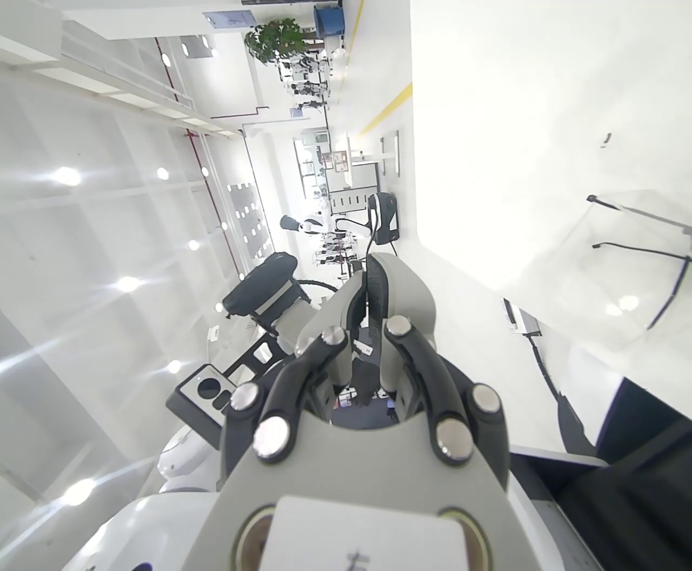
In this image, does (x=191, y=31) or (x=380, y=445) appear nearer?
(x=380, y=445)

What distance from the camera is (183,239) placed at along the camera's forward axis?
5451 mm

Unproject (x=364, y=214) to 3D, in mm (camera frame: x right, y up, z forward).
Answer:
(-35, 844, 3899)

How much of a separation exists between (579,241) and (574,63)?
16.8 centimetres

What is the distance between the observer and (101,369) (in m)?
3.683

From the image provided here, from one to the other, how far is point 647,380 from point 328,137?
7.276 metres

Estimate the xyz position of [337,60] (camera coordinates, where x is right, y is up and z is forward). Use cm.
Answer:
(-59.4, 412.6, 480.8)

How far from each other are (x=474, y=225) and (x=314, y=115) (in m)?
7.323

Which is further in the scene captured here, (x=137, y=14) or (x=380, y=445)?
(x=137, y=14)

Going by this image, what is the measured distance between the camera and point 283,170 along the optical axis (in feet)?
22.253

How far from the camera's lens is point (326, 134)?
21.029 ft

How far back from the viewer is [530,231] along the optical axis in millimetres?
307

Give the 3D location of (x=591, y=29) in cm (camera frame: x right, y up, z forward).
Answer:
(19.5, 20.6, 20.7)

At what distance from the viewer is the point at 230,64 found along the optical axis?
577.9 cm

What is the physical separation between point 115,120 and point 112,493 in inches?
245.84

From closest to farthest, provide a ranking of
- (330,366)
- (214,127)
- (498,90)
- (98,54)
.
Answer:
(330,366) < (498,90) < (98,54) < (214,127)

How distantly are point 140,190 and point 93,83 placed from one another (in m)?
1.724

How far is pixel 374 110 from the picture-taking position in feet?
11.105

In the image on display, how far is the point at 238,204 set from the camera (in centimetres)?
704.9

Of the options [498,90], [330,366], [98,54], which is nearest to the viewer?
[330,366]

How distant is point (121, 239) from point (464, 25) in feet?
19.599

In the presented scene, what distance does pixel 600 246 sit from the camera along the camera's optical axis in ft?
0.751

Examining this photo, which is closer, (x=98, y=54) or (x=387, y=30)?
(x=387, y=30)
